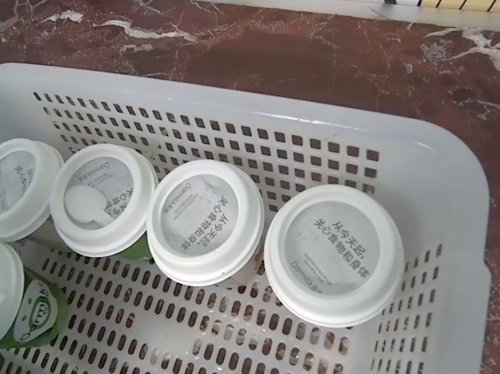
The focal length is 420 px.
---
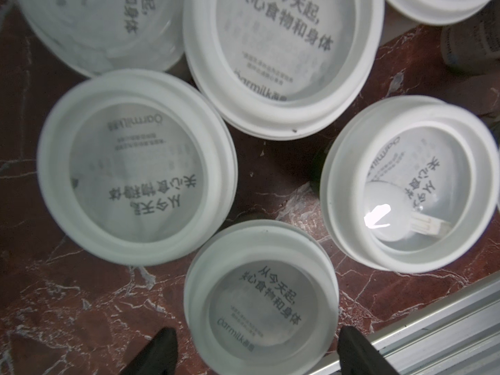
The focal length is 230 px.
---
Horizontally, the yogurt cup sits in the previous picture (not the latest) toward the right.
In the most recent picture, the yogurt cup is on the left.
